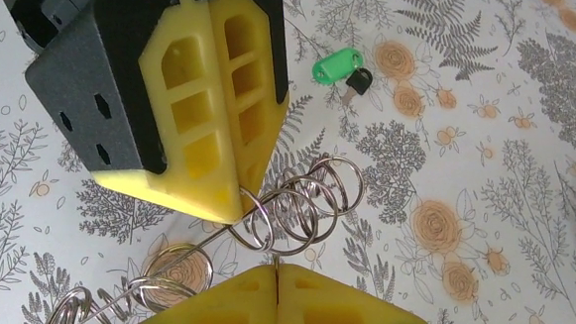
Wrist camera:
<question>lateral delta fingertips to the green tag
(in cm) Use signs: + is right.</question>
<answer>+5.6</answer>
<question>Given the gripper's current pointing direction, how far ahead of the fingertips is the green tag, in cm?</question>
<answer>24.8</answer>
